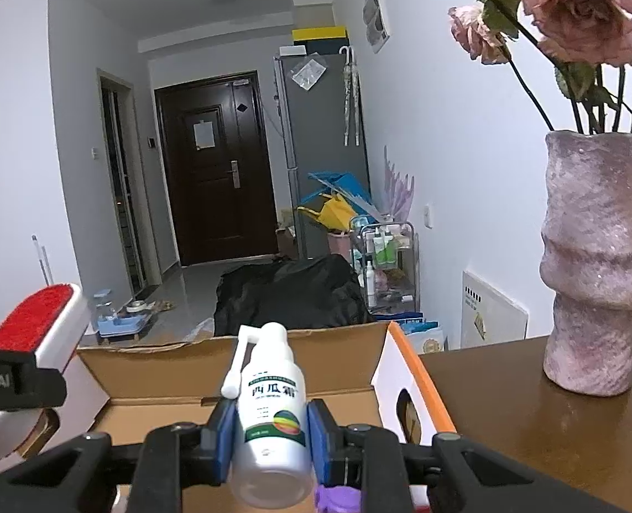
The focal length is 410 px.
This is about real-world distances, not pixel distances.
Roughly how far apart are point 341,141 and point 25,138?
85.20 inches

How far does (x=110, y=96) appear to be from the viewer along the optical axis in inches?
129.17

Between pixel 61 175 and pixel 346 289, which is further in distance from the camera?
pixel 61 175

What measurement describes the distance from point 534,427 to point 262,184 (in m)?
4.428

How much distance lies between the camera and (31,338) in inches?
6.72

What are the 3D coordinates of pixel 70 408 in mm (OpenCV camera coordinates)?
(-232, 140, 321)

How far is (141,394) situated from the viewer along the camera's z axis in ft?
1.259

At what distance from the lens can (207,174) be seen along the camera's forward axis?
4.463 metres

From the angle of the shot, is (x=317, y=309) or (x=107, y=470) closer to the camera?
(x=107, y=470)

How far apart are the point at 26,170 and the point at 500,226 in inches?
105.50

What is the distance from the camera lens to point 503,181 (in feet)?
3.321

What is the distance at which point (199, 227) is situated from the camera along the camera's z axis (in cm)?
456.9

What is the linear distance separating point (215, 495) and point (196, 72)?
185.23 inches

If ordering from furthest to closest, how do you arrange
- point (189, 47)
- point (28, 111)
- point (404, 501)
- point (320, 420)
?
point (189, 47) → point (28, 111) → point (320, 420) → point (404, 501)

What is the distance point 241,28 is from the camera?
3944mm

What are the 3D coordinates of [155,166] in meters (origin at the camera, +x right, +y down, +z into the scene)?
(-1.700, -1.015, 4.159)

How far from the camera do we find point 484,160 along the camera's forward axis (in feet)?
3.644

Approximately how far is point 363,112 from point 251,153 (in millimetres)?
2010

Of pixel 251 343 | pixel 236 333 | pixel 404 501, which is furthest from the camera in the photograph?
pixel 236 333

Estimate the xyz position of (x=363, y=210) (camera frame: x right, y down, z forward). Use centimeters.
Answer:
(27.8, -26.9, 238.9)

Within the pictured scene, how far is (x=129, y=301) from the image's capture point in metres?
3.157

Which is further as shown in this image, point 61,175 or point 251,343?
point 61,175

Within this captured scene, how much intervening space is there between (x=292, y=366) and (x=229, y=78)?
15.355 ft
